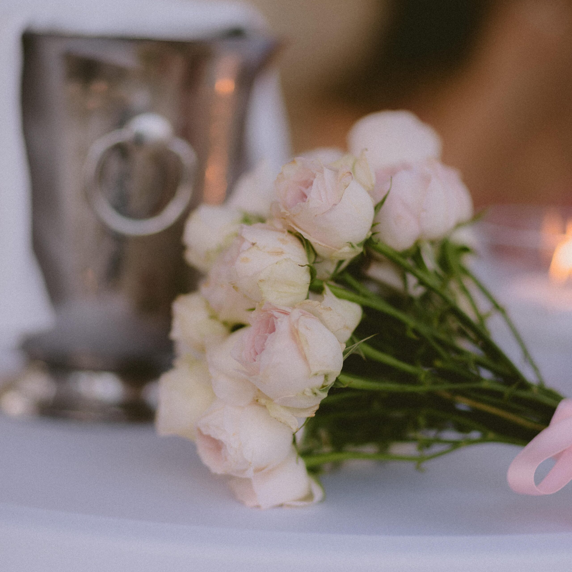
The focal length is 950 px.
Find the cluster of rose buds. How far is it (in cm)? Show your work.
Location: (273, 303)
Edges: (202, 458), (393, 112)
Size in pixels = sqrt((393 - 202)^2 + (458 - 112)^2) = 395 px
True size: about 17.0 cm
Depth = focal length * true size / size in pixels = 950 * 17.0 / 395 = 40.9 cm
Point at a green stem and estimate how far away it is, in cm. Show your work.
Location: (388, 456)
Edges: (304, 461), (520, 442)
Size in pixels = sqrt((520 - 304)^2 + (461 - 442)^2) = 217 px
True size: about 9.9 cm
Depth = focal length * true size / size in pixels = 950 * 9.9 / 217 = 43.3 cm
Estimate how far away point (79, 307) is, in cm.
59.8
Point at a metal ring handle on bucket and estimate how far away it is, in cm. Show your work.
Location: (141, 136)
Edges: (125, 233), (156, 114)
Size in pixels = sqrt((156 - 125)^2 + (233 - 114)^2) = 123 px
True size: about 7.4 cm
Depth = focal length * true size / size in pixels = 950 * 7.4 / 123 = 57.2 cm
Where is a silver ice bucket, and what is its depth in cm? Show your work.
Location: (122, 199)
Edges: (82, 417), (154, 42)
Size in pixels = sqrt((154 - 82)^2 + (417 - 42)^2) = 382 px
True size: about 23.5 cm
Depth = focal length * true size / size in pixels = 950 * 23.5 / 382 = 58.4 cm
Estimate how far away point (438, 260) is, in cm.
48.2
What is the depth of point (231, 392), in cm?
40.6
